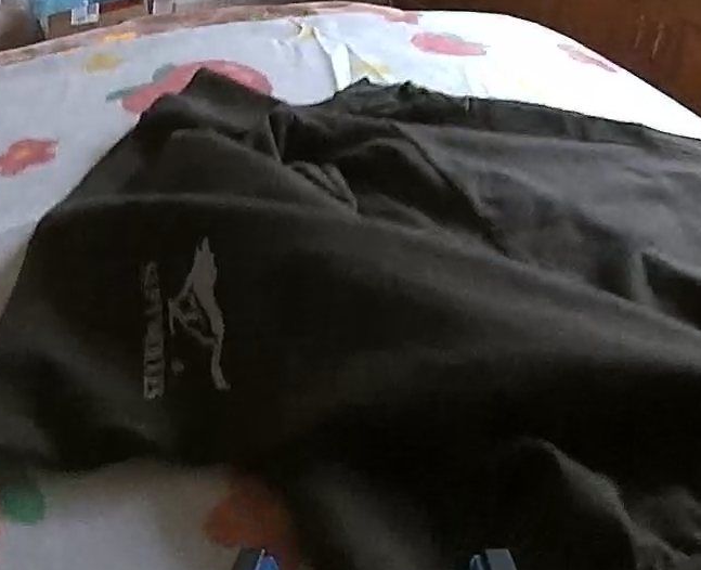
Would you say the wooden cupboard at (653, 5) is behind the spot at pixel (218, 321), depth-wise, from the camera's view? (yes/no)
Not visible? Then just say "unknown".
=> yes
